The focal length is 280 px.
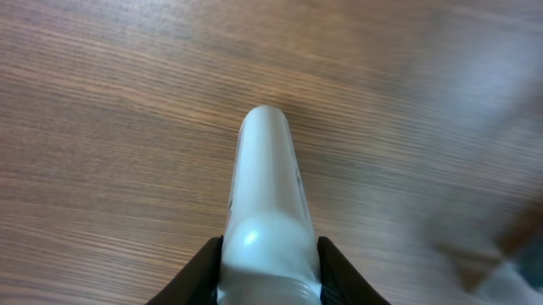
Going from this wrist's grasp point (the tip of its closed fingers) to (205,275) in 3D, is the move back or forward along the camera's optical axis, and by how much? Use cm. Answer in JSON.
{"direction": "back", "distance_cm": 2.5}

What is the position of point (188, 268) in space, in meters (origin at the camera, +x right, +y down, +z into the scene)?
(-0.021, 0.030, 0.070)

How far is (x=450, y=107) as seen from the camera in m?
0.178

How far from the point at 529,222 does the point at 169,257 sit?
1.005 ft

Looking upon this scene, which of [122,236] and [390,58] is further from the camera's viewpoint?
[122,236]

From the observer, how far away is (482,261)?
0.811 feet

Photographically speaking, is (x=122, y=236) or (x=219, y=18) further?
(x=122, y=236)

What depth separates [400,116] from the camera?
0.182 m

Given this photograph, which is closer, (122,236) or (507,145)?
(507,145)

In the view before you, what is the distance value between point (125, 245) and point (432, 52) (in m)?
0.271

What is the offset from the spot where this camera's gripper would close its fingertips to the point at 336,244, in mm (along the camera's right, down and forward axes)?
(56, 45, 141)

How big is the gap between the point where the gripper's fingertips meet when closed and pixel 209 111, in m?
0.110

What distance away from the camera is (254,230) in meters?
0.077

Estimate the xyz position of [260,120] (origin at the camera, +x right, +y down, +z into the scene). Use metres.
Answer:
(-0.006, -0.016, 0.138)

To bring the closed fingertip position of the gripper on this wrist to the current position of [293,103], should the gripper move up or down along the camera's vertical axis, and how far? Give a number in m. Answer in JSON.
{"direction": "up", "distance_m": 0.065}

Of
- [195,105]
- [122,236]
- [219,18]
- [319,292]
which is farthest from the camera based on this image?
[122,236]

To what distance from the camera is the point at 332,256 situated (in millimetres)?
77

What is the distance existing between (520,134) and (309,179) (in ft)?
0.487

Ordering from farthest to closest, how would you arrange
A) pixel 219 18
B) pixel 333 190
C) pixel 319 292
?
1. pixel 333 190
2. pixel 219 18
3. pixel 319 292

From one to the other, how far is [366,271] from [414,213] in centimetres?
7.4

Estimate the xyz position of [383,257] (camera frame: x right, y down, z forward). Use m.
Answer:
(0.099, 0.094, 0.244)

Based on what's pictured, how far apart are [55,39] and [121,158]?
0.266ft

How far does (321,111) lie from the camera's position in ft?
0.590

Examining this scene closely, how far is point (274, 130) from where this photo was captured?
13.0 cm

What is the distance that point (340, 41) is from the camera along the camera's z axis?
0.160 metres

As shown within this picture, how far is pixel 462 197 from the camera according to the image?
213 mm
